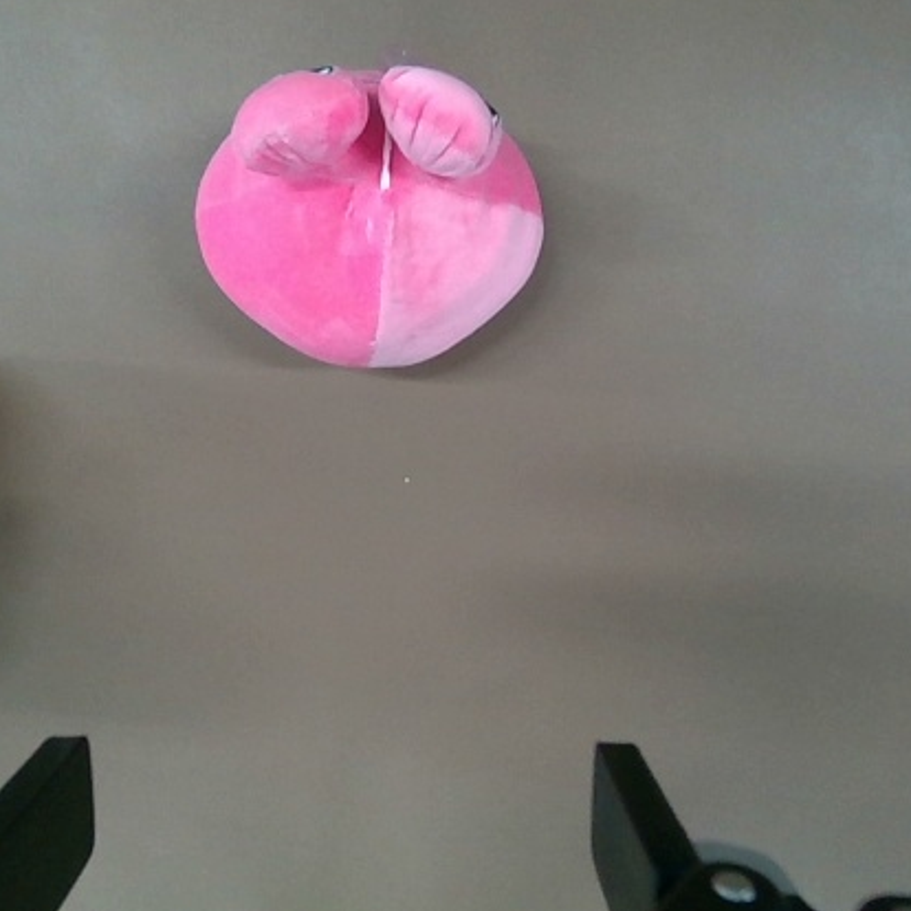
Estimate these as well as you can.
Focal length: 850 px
Question: Does the plush seen at (370, 221) fit in 26 cm of space side to side?
Answer: yes

Question: What depth would a depth sensor at the camera report for the plush seen at (370, 221) (cm)?
Answer: The plush seen at (370, 221) sits about 39.1 cm away.

